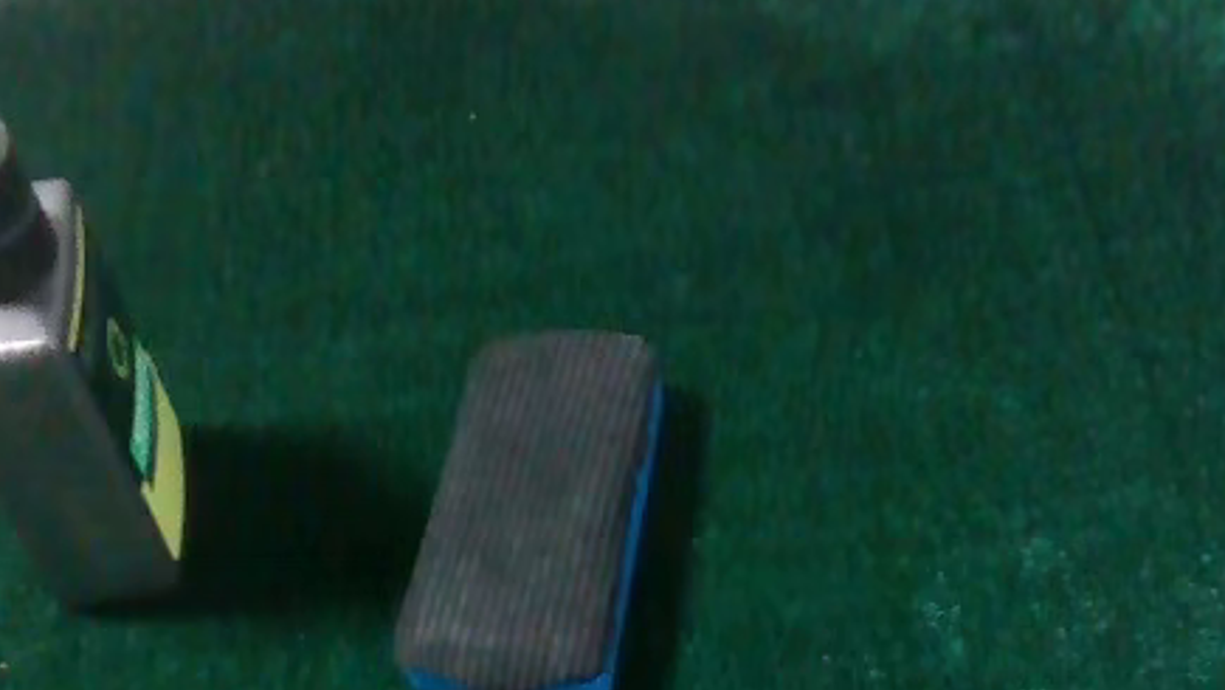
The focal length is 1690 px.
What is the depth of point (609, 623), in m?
0.44
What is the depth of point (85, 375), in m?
0.41
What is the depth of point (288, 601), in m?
0.47
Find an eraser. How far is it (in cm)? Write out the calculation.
Position in the image: (516, 604)
Opposite edges: (436, 497), (641, 536)
Span in pixels = √((641 − 436)² + (536 − 497)²) = 209 px
Real span ≈ 5.6 cm
Distance from the camera = focal length × real span ÷ span in pixels = 1690 × 5.6 ÷ 209 = 45.3 cm
